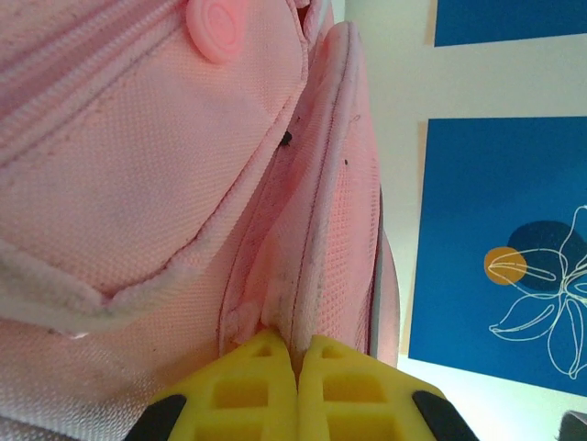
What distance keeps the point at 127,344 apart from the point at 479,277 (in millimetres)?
610

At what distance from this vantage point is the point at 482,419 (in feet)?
2.001

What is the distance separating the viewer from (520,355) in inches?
22.62

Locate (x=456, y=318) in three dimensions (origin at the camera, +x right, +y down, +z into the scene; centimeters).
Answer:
(27.4, 16.6, 60.5)

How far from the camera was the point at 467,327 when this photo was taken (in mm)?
601

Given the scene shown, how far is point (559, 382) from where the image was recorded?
0.559 metres

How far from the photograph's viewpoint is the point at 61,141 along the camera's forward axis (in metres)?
0.064

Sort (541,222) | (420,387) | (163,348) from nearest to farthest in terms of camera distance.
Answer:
(420,387) → (163,348) → (541,222)

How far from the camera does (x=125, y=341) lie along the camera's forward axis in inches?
3.13

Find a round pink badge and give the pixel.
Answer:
(217, 26)

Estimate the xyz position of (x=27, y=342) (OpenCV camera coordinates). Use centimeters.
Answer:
(-5.0, 2.3, 6.7)

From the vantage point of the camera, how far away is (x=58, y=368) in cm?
7.0

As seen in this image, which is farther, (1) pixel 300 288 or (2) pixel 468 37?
(2) pixel 468 37

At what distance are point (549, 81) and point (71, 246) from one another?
639 mm

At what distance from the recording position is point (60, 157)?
0.064 metres

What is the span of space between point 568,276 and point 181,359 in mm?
628

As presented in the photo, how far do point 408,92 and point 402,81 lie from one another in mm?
21
